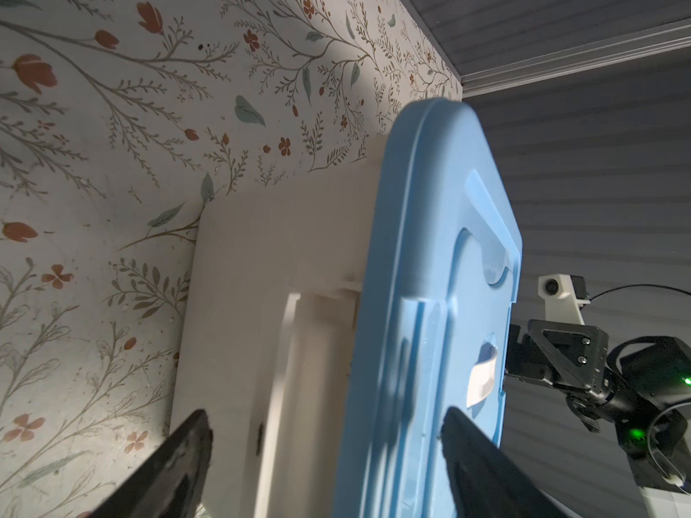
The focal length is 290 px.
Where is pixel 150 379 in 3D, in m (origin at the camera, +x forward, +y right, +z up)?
(0.193, -0.136, -0.079)

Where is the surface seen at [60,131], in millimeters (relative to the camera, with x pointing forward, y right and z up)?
(144, -152, 63)

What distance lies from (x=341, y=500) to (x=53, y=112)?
0.212 metres

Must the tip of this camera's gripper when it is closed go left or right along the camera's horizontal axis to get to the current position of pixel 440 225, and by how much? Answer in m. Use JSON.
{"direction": "right", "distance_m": 0.037}

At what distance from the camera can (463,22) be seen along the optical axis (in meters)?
0.565

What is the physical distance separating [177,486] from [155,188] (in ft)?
0.564

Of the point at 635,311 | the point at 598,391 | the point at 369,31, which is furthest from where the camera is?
the point at 635,311

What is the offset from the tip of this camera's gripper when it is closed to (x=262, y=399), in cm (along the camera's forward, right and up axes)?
(1.2, -2.4, 0.2)

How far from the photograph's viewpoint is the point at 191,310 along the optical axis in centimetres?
20.0

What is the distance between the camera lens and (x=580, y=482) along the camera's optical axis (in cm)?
73.5

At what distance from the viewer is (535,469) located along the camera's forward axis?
0.786 meters

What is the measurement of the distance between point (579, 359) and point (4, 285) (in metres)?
0.481

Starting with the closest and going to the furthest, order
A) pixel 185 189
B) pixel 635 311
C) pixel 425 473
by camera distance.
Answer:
pixel 425 473 < pixel 185 189 < pixel 635 311

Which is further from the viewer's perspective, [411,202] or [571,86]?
[571,86]

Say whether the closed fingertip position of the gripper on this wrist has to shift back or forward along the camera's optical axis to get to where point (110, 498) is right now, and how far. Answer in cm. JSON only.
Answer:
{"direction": "back", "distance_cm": 3.6}

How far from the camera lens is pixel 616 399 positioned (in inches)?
14.73

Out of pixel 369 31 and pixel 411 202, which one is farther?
pixel 369 31

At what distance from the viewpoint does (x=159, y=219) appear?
189mm

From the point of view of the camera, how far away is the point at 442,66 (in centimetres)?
60.5

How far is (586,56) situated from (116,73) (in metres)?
0.871

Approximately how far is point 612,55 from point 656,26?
2.45 inches

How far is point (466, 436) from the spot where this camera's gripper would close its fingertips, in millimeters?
42

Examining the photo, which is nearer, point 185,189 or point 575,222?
point 185,189

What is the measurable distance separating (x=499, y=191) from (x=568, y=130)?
0.717 m

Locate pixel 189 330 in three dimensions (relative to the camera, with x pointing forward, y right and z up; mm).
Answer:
(199, -111, -47)

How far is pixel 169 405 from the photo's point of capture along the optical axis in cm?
20.5

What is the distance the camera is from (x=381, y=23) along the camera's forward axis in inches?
15.61
